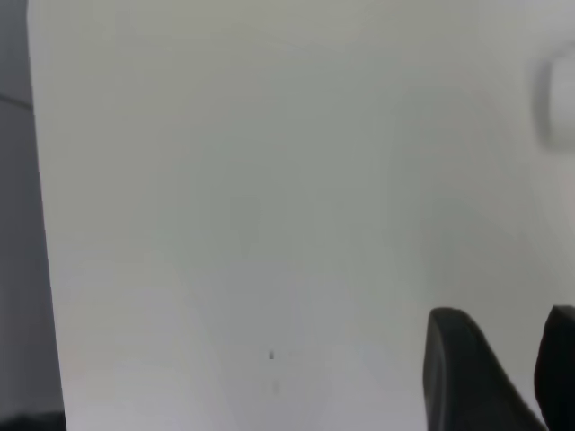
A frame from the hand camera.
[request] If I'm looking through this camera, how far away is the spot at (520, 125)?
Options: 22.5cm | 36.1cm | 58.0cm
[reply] 36.1cm
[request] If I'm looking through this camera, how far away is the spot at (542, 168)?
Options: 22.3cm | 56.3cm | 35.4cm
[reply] 35.4cm
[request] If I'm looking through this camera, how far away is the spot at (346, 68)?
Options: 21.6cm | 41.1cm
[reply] 41.1cm
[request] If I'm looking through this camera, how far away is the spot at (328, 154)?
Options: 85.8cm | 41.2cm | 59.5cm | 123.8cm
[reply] 41.2cm
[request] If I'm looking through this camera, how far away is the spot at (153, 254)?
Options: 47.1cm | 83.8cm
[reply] 47.1cm
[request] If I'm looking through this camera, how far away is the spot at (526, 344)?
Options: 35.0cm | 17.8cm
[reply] 35.0cm
